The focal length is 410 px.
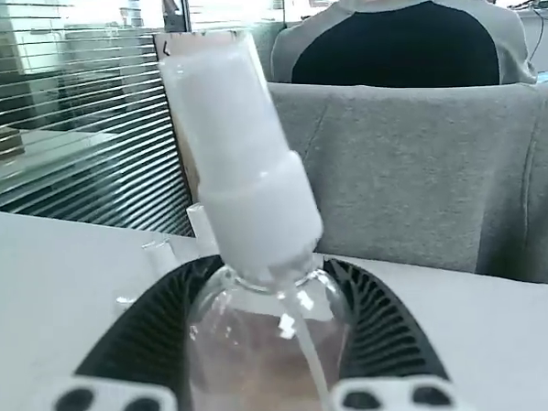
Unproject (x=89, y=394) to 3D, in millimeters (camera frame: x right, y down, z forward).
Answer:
(-33, 34, 75)

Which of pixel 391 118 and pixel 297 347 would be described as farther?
pixel 391 118

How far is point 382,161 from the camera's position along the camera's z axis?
1.481 ft

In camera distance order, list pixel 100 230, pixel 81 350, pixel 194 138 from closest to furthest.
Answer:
1. pixel 194 138
2. pixel 81 350
3. pixel 100 230

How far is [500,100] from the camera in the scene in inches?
16.12

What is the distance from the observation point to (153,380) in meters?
0.082

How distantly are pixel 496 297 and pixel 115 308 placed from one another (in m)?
0.392

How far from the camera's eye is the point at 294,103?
471 millimetres

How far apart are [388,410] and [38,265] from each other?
1.786 feet

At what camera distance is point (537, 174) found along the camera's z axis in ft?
1.467

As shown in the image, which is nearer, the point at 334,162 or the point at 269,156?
the point at 269,156

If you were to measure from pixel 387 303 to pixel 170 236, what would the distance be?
49.9 centimetres

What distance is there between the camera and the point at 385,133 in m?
0.440

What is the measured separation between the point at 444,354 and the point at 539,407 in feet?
0.247

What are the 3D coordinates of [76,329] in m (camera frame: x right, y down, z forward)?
(-0.191, 0.120, 0.404)

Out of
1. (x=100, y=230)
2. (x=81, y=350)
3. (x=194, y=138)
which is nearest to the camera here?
(x=194, y=138)

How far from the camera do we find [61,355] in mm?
370

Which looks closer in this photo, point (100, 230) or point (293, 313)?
point (293, 313)

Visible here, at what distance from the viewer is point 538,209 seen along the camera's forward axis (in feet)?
1.503

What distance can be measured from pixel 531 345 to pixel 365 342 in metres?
0.346

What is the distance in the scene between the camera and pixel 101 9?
3.396 ft

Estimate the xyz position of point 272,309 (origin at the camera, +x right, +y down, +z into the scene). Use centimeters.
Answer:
(0.0, 2.6, 10.2)

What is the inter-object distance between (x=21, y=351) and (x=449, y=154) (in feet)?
1.494
